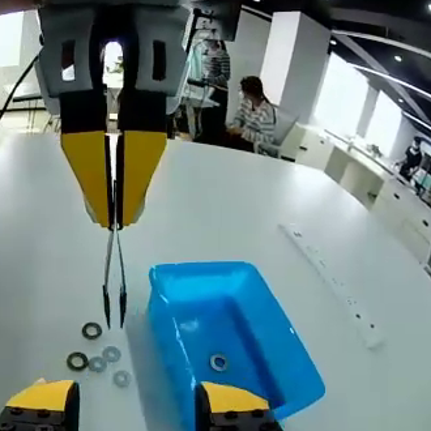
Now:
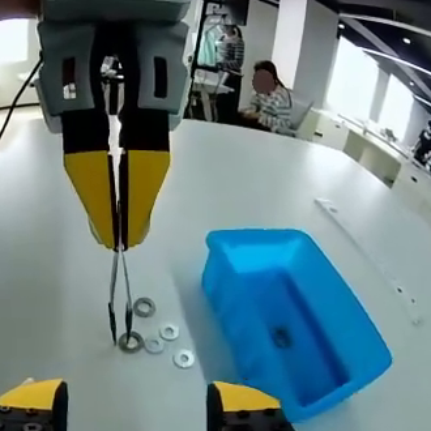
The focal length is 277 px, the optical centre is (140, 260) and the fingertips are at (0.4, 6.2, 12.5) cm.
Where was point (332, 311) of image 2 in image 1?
[272, 340]
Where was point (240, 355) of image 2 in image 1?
[176, 380]
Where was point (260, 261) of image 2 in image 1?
[206, 291]
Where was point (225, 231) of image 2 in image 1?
[169, 265]
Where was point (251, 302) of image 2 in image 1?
[192, 330]
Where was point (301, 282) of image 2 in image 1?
[246, 311]
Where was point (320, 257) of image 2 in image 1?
[263, 288]
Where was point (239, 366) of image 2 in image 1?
[173, 389]
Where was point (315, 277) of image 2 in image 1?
[258, 306]
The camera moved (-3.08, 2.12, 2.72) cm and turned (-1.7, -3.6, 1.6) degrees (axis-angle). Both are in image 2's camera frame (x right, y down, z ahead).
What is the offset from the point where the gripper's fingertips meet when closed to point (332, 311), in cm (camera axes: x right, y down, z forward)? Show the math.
Match in image 1: (272, 340)
Lens distortion: too large to triangulate
Depth ~ 21.0 cm
Right of the camera ~ 17.9 cm
Down from the camera ~ 4.7 cm
Offset = (right, down, depth) - fingertips = (17.9, 4.7, 21.0) - (0.4, 6.2, 12.5) = (17.5, -1.5, 8.5) cm
Between the fingers? no
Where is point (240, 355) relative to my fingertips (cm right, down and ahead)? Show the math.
Match in image 1: (176, 380)
Lens distortion: too large to triangulate
Depth ~ 18.8 cm
Right of the camera ~ 7.5 cm
Down from the camera ~ 7.1 cm
Offset = (right, down, depth) - fingertips = (7.5, 7.1, 18.8) - (0.4, 6.2, 12.5) = (7.1, 0.9, 6.3) cm
Between the fingers? no
